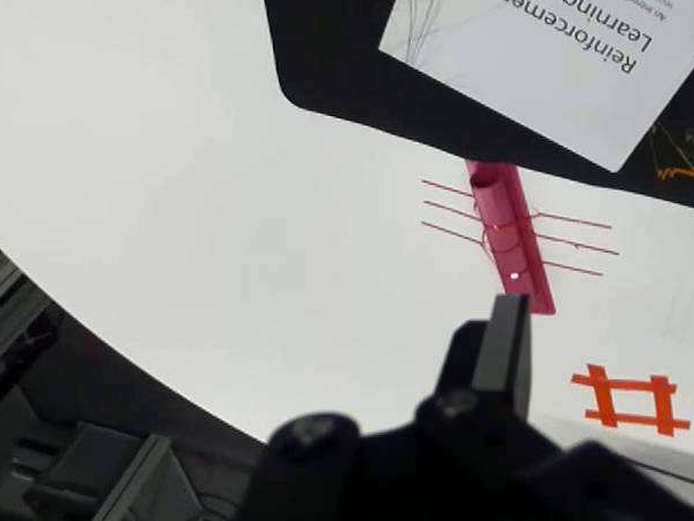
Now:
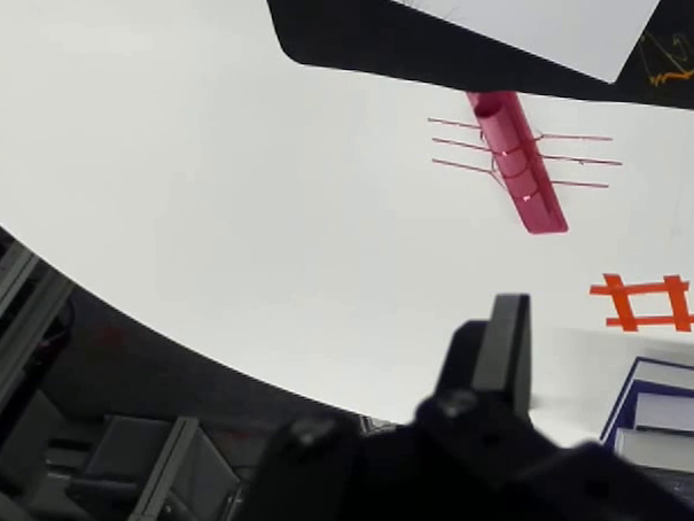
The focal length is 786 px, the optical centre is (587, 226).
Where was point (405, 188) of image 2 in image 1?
[391, 247]
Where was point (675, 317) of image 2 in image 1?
[658, 419]
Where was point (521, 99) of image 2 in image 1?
[520, 174]
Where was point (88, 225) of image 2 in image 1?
[66, 239]
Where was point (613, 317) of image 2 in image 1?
[592, 409]
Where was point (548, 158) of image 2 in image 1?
[543, 238]
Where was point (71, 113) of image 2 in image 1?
[61, 124]
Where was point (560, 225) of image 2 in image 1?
[547, 307]
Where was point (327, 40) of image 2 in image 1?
[327, 87]
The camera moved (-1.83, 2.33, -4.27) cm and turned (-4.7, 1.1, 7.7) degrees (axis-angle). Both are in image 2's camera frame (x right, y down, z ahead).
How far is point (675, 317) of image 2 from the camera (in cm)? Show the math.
In image 1: (658, 419)
Lens distortion: small
Without the rotation = (658, 419) rotated by (4.7, -1.1, -7.7) degrees = (662, 342)
Shift in y = 342 - 317 = 25 px
Pixels from centre = 342 - 226 = 116 px
Depth = (focal length * move down - pixels from centre * move ahead) / shift = (786 * 2.33 - 116 * (-4.27)) / 25 = (1831.38 - (-495.32)) / 25 = 2326.7 / 25 = 93.1 cm
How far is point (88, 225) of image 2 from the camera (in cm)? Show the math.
In image 1: (66, 239)
Lens distortion: small
Without the rotation = (66, 239) rotated by (4.7, -1.1, -7.7) degrees = (47, 246)
Shift in x = 47 - 88 = -41 px
Pixels from centre = 47 - 587 = -540 px
Depth = (focal length * move right - pixels from centre * move ahead) / shift = (786 * (-1.83) - (-540) * (-4.27)) / (-41) = (-1438.38 - 2305.8) / (-41) = -3744.18 / (-41) = 91.3 cm
